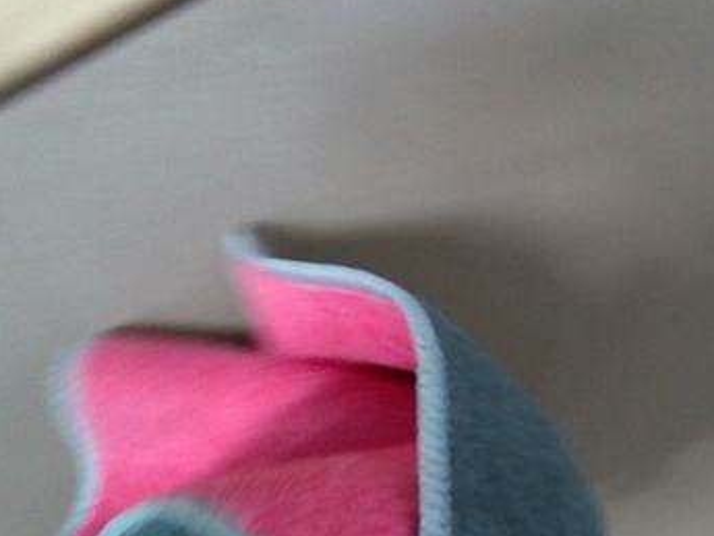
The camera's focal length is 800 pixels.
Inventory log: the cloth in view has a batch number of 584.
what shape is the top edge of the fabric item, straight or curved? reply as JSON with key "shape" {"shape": "curved"}
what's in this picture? A blurry close-up of a folded pink and grey cloth with light stitched edging on a plain greyish-brown surface.
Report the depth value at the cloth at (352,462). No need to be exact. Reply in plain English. I'd say 6 inches.
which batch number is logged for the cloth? The cloth's batch number is 584.
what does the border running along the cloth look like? It has a light grey-blue overlocked edge with rows of close, ridged stitches.
